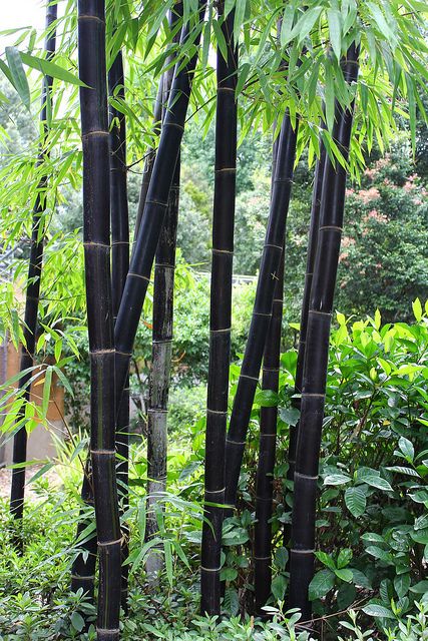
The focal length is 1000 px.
Who is nearer to the camera, the green bamboo leaf at <330, 96> or the surface at <158, 462>?
the green bamboo leaf at <330, 96>
What's the camera's distance to the surface at <271, 405>? Report lengths in centimetres. Roughly is fine.
It's 321 cm away.
Less than 800 cm between the lens and the surface at <370, 384>?
Yes
In this picture, how far from the camera is the surface at <333, 220>? Report lengths in centimetres. Roughly is fine.
292 cm or so.
What is the true 3D distance from the surface at <158, 462> to the green bamboo leaf at <330, 96>? Report lengths in centimetres. Roughly is fine.
Just about 143 cm.
How far is it from the surface at <271, 405> over to the surface at <370, 384>? Report lengths in centimetres. Roughly is fine.
Roughly 32 cm in a straight line.
